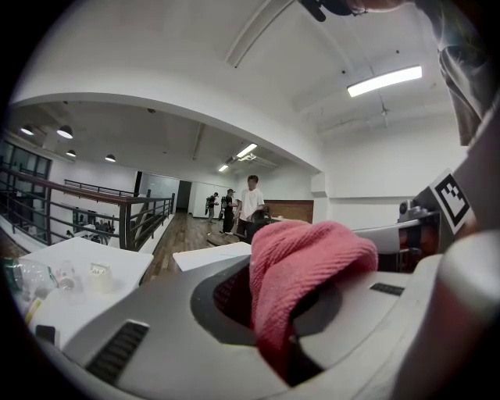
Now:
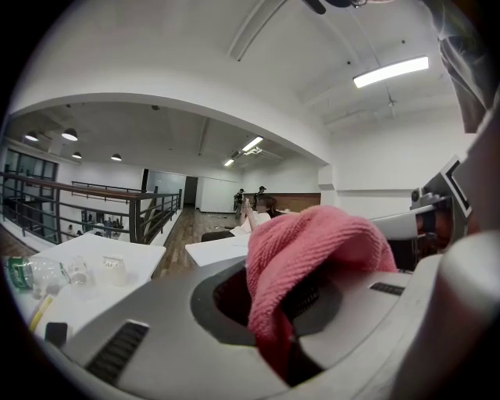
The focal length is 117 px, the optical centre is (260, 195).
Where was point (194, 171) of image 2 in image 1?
[187, 175]
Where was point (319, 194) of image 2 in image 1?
[311, 201]
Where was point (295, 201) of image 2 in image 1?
[288, 208]
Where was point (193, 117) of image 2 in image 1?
[188, 122]
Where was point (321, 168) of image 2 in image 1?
[314, 175]
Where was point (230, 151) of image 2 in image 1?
[225, 157]
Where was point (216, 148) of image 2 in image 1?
[211, 153]
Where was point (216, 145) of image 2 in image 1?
[210, 150]
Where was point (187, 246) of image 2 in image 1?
[175, 255]
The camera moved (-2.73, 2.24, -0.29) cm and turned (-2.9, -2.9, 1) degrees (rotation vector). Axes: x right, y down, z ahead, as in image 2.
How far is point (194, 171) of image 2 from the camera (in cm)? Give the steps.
Same point in image 1: (187, 175)
Lens distortion: too large to triangulate
Estimated depth ~ 489.8 cm
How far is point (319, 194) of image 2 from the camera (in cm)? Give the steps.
Same point in image 1: (311, 201)
Lens distortion: small
With the camera's turn undone = (311, 201) rotated by (2.9, 2.9, -1) degrees = (318, 194)
Parallax in x = 318 - 319 = -1 px, too small to triangulate
Estimated depth ~ 315.0 cm
